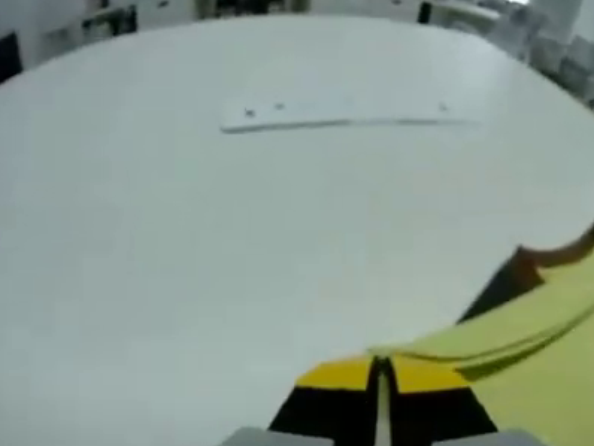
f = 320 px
| the yellow garment near [590, 351] distance to camera | 12 centimeters |
| the white worktop near [158, 245] distance from lens | 20 centimeters |
| depth of the spot at [558, 290] | 16 centimeters |
| the spot at [475, 134] depth value | 31 centimeters |
| the spot at [593, 139] camera range | 35 centimeters |
| the spot at [169, 355] observed depth | 15 centimeters |
| distance from the white worktop near [158, 245] to the yellow garment near [590, 351] | 29 centimeters |
| depth of the spot at [455, 129] | 31 centimeters |
